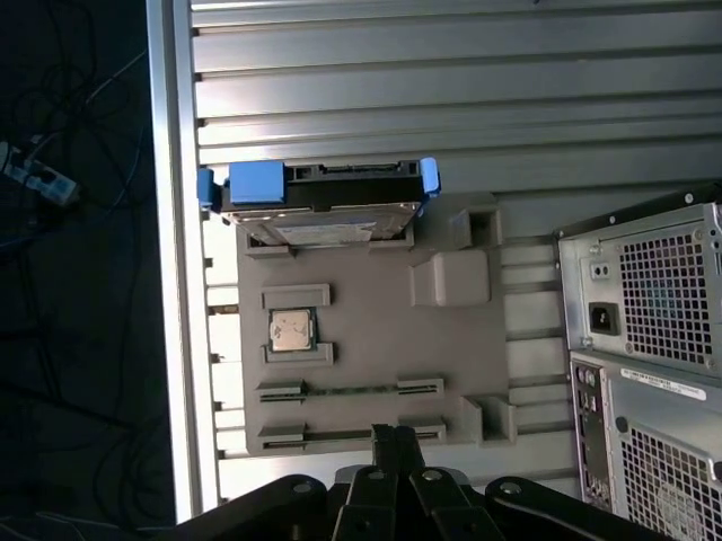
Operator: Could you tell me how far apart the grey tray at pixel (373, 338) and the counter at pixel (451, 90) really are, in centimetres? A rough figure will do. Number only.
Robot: 22
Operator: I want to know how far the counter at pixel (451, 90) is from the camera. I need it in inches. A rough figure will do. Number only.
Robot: 15
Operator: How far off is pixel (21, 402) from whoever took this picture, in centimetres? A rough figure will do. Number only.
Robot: 115
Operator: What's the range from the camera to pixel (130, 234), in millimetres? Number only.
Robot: 1180
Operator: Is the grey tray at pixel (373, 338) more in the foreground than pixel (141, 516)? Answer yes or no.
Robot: Yes.
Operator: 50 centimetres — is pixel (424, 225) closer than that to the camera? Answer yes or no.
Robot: Yes.
